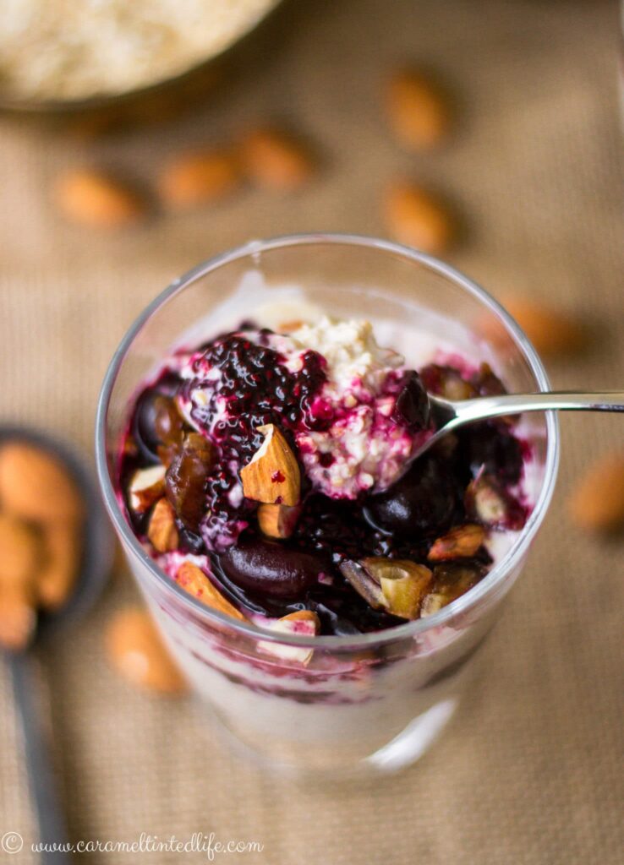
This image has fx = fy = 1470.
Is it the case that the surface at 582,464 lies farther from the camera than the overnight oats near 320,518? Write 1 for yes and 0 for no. 1
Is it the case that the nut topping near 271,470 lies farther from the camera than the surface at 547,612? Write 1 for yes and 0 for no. 0
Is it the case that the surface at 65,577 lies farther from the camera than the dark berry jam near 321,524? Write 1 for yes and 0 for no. 1
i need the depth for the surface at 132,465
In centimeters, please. ~27.3cm.
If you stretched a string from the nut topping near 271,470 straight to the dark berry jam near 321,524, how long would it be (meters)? ~0.015m.
